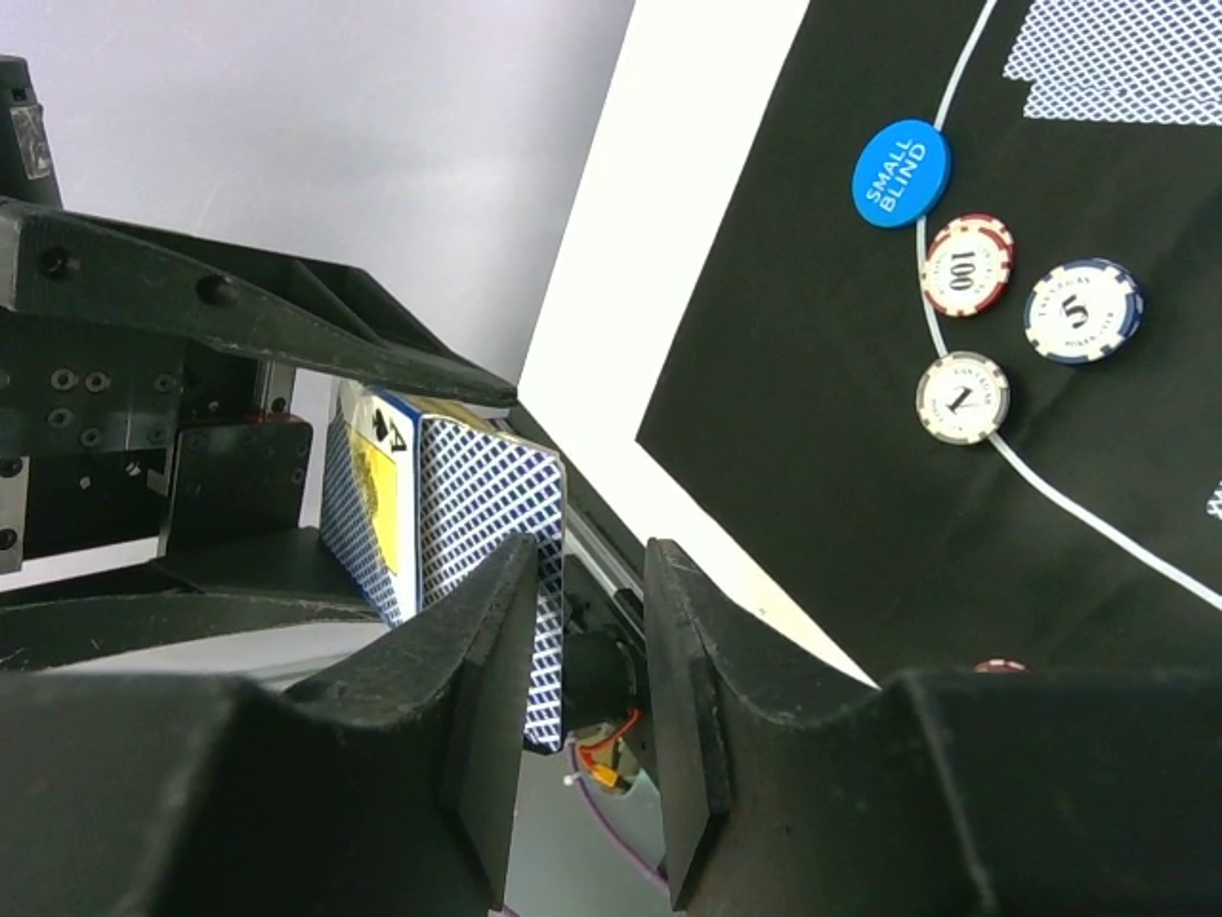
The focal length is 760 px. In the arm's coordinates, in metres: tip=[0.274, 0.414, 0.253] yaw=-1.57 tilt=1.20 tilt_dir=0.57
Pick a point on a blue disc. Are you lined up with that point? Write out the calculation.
Blue disc: at (902, 172)
Going straight down, the gripper lands at: (1104, 515)
Offset right in the image: about -0.081 m
Offset up in the image: about 0.161 m
Image right, in the arm's axes = (cos(yaw), sin(yaw)) = (cos(-1.57), sin(-1.57)) = (0.001, -1.000)
Image up, in the arm's axes = (-sin(yaw), cos(yaw)) = (1.000, 0.001)
Move = offset right * image right + offset up * image up = -0.081 * (0.001, -1.000) + 0.161 * (1.000, 0.001) = (0.161, 0.081) m
Goal = tip + move = (0.274, 0.414) + (0.161, 0.081) = (0.435, 0.495) m
Length of the move = sqrt(0.161^2 + 0.081^2) = 0.180 m
Lined up (within 0.02 m)? 0.180 >= 0.02, so no
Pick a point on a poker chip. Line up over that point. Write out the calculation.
Poker chip: at (965, 386)
Going straight down, the gripper lands at: (1104, 515)
Offset right in the image: about -0.047 m
Offset up in the image: about 0.054 m
Image right, in the arm's axes = (cos(yaw), sin(yaw)) = (cos(-1.57), sin(-1.57)) = (0.001, -1.000)
Image up, in the arm's axes = (-sin(yaw), cos(yaw)) = (1.000, 0.001)
Move = offset right * image right + offset up * image up = -0.047 * (0.001, -1.000) + 0.054 * (1.000, 0.001) = (0.054, 0.047) m
Goal = tip + move = (0.274, 0.414) + (0.054, 0.047) = (0.328, 0.461) m
Length of the move = sqrt(0.054^2 + 0.047^2) = 0.072 m
Lined up already (within 0.02 m)? 0.072 >= 0.02, so no
